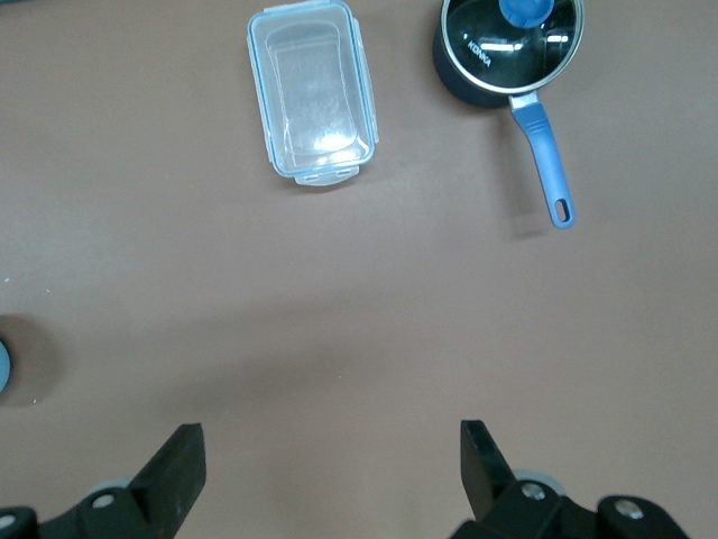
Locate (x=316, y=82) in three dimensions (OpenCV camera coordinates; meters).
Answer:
(-0.058, -0.246, 0.563)

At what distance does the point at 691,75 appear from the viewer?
0.605 meters

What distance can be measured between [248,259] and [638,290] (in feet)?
1.875

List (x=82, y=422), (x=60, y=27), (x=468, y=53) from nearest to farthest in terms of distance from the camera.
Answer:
(x=468, y=53) → (x=60, y=27) → (x=82, y=422)

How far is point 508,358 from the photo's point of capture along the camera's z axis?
0.641 m

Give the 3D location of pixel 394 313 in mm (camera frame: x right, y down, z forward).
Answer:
(47, 62, 633)

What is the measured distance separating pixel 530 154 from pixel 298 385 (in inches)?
18.60

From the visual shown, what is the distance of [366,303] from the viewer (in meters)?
0.631

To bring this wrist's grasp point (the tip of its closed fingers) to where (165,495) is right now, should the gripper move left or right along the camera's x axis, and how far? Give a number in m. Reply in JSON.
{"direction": "left", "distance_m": 0.044}

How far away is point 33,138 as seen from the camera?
23.89 inches

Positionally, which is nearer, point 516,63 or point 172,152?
point 516,63

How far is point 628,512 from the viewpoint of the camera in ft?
0.305

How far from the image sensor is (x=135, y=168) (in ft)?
2.007

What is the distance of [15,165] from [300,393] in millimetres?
520

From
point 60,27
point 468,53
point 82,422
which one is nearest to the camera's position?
point 468,53

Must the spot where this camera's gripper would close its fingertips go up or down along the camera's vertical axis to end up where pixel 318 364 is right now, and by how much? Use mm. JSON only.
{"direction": "down", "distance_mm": 77}

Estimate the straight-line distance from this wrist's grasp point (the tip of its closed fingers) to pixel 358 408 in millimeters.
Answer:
502

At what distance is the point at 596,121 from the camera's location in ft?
2.000

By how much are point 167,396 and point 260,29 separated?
0.525 metres

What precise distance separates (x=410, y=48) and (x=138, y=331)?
1.842 feet

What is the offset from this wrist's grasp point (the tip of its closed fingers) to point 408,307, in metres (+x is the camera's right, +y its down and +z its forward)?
(0.079, -0.008, 0.469)

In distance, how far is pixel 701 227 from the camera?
624 mm

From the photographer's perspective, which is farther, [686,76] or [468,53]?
[686,76]

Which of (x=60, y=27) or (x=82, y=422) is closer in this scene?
(x=60, y=27)

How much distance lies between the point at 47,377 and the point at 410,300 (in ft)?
1.801

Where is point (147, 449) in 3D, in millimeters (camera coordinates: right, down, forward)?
(-323, 269, 649)

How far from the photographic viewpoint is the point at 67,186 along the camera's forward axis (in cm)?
61.3
